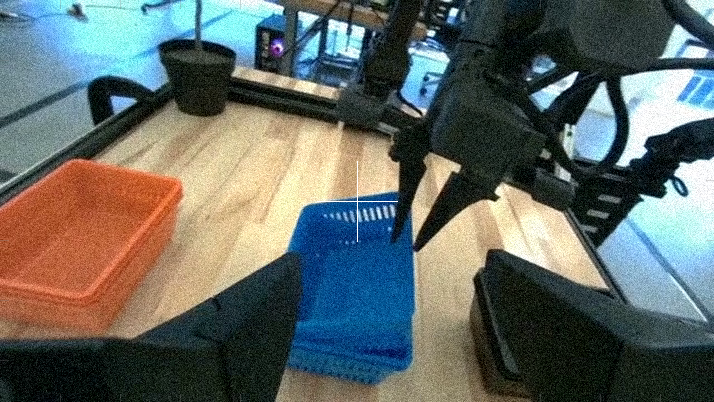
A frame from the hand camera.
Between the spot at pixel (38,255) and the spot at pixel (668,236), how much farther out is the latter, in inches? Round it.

84

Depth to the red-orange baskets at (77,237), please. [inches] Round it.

14

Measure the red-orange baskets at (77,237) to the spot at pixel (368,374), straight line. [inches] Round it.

13

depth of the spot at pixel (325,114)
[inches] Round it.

28

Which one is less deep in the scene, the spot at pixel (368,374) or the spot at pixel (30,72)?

spot at pixel (368,374)

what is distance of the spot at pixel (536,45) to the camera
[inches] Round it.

8

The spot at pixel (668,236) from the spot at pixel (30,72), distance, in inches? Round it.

175

